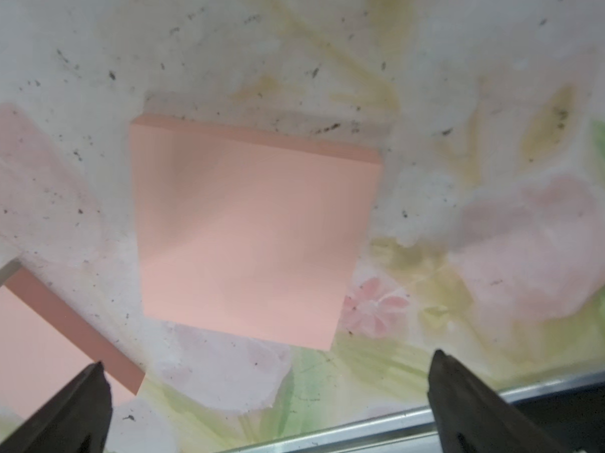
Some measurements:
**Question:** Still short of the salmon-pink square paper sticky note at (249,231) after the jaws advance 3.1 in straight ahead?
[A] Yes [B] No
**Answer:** B

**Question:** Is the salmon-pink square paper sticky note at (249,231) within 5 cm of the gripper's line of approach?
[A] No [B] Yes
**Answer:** B

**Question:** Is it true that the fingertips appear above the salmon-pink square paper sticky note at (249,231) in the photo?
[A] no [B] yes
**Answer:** A

